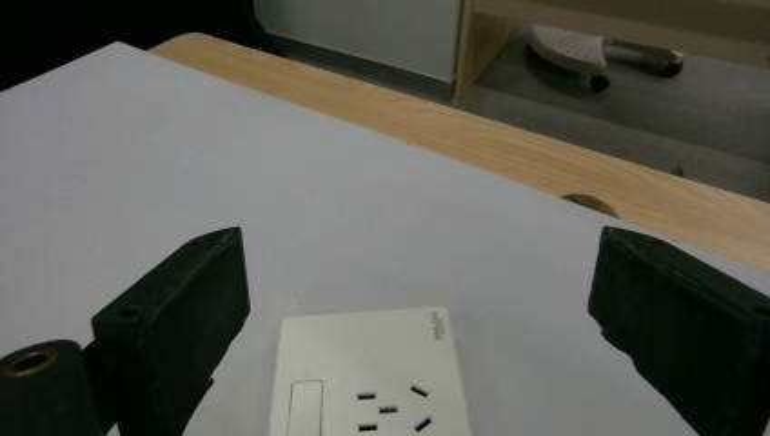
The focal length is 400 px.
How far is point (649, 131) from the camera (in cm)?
134.0
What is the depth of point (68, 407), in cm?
5.0
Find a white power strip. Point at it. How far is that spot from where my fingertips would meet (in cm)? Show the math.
Where the fingertips would meet: at (415, 240), depth ~ 11.2 cm
White power strip: at (369, 384), depth ~ 17.5 cm
Ahead = object depth - fingertip depth = 17.5 - 11.2 = 6.3 cm
Right of the fingertips ~ -1.5 cm
Down from the fingertips ~ 6.8 cm
Straight-line distance = sqrt(ahead**2 + right**2 + down**2) = sqrt(6.3**2 + (-1.5)**2 + 6.8**2) = 9.4 cm
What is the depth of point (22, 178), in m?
0.31
